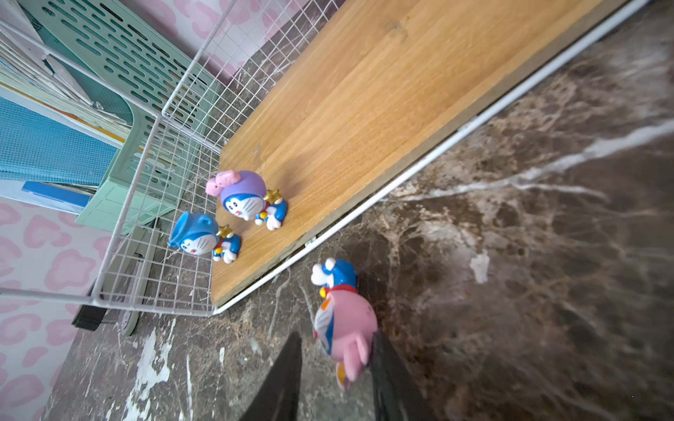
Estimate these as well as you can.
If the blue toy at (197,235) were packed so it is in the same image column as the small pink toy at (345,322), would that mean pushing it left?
No
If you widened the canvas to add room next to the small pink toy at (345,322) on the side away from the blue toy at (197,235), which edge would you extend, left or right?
Right
